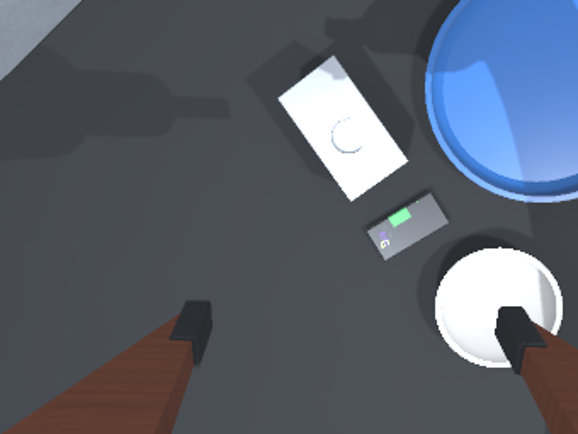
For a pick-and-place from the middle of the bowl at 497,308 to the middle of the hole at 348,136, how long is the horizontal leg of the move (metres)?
0.159 meters

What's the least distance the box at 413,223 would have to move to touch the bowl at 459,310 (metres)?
0.029 meters

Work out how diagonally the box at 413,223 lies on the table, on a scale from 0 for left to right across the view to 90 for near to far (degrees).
33 deg

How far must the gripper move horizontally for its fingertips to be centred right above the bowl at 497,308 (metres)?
0.108 meters

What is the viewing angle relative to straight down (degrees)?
14 deg

